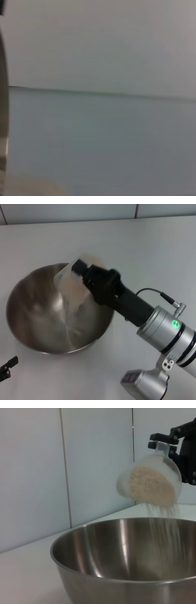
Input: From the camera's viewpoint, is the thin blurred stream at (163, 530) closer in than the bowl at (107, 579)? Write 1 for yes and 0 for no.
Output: 0
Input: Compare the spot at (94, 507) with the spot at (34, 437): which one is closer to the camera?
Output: The spot at (34, 437)
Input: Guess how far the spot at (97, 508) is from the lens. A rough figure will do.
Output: 80 cm
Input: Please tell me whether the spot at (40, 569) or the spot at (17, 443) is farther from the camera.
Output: The spot at (17, 443)
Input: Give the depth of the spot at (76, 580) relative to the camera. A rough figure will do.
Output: 23 cm
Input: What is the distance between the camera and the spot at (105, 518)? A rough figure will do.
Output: 78 cm
